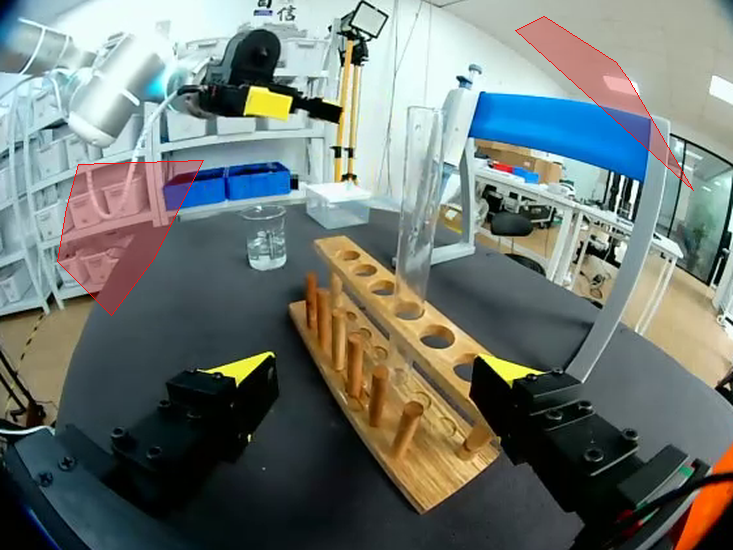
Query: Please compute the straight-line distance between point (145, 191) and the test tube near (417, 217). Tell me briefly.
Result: 80.7 in or so.
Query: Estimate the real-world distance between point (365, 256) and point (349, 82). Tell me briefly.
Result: Best guess: 86.2 in.
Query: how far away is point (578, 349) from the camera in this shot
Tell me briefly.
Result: Close to 9.8 in.
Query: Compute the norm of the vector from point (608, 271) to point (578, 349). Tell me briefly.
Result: About 120.7 in.
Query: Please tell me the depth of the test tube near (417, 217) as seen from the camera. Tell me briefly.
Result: Approximately 5.7 in.
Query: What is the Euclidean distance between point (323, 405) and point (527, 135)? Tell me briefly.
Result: ~13.0 in
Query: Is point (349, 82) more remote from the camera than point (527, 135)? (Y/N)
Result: Y
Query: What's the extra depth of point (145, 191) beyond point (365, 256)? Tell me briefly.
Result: Just about 44.5 in.
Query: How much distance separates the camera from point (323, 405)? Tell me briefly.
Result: 8.0 in from the camera.
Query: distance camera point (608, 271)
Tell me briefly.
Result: It's 85.0 in away.
